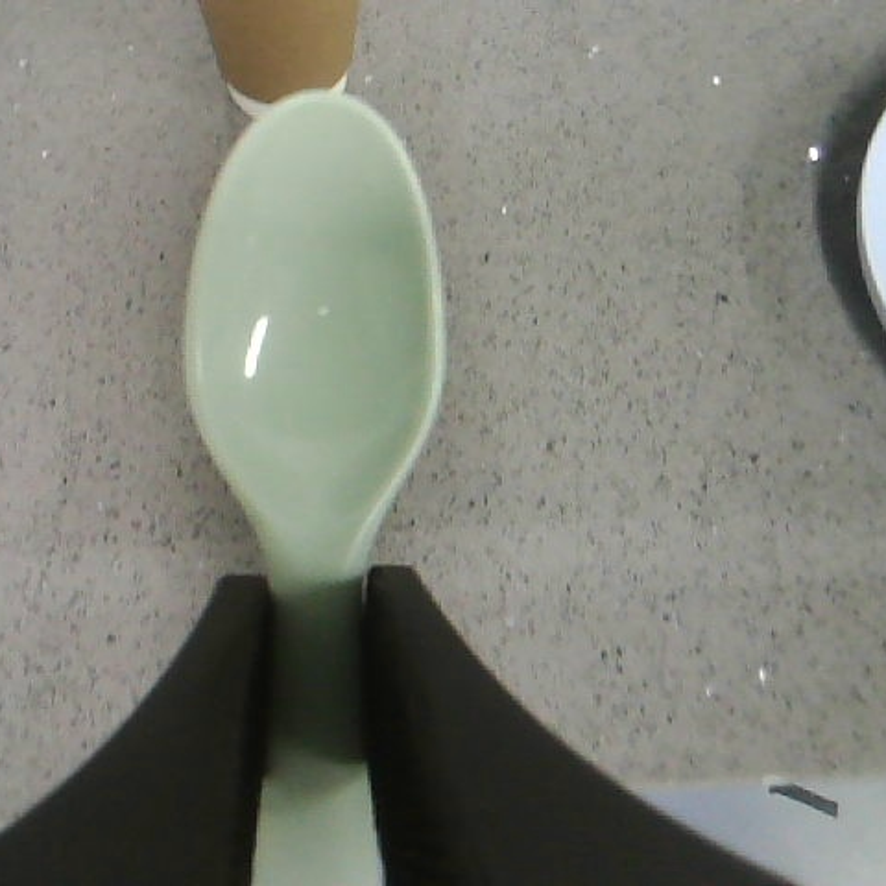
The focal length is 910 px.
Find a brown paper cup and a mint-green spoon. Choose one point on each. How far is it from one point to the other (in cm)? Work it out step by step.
Brown paper cup: at (281, 47), depth ≈ 34.6 cm
Mint-green spoon: at (314, 318), depth ≈ 15.7 cm
Gap across the image ≈ 12.0 cm
Depth gap = 34.6 - 15.7 = 18.9 cm
Distance = sqrt(gap across the image^2 + depth gap^2) = sqrt(12.0^2 + 18.9^2) = 22.4 cm
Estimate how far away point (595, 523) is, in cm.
35.8
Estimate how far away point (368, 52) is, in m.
0.438
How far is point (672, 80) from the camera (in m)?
0.426
